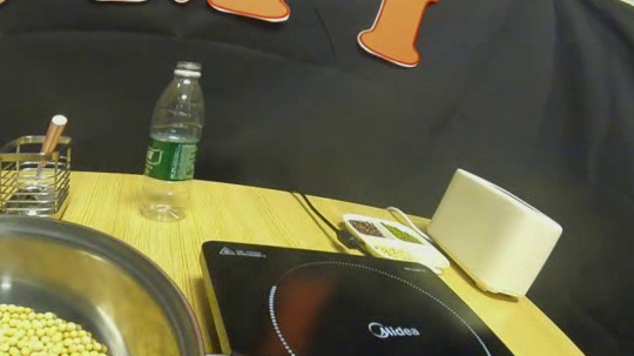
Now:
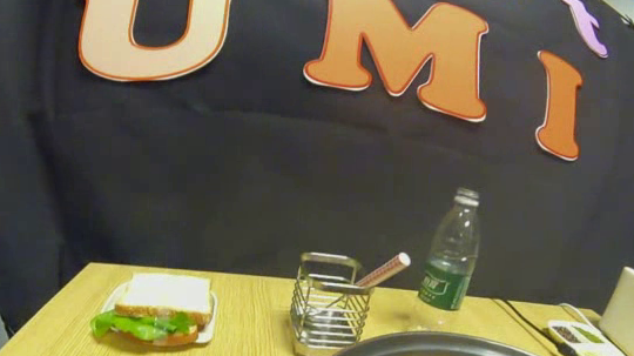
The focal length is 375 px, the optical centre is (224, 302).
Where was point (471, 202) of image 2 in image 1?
[191, 74]
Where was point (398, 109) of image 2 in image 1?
[186, 14]
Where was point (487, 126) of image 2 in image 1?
[292, 26]
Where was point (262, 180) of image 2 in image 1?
[45, 90]
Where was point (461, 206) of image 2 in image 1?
[181, 78]
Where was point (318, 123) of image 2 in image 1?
[100, 34]
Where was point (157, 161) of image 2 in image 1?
out of view
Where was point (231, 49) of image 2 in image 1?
out of view
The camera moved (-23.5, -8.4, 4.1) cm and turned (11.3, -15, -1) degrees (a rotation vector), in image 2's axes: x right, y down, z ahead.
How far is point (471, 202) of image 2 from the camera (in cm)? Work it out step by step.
In image 1: (191, 74)
Lens distortion: too large to triangulate
Depth ≈ 37.8 cm
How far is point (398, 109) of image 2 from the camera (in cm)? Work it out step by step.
In image 1: (186, 14)
Lens distortion: too large to triangulate
Depth ≈ 54.4 cm
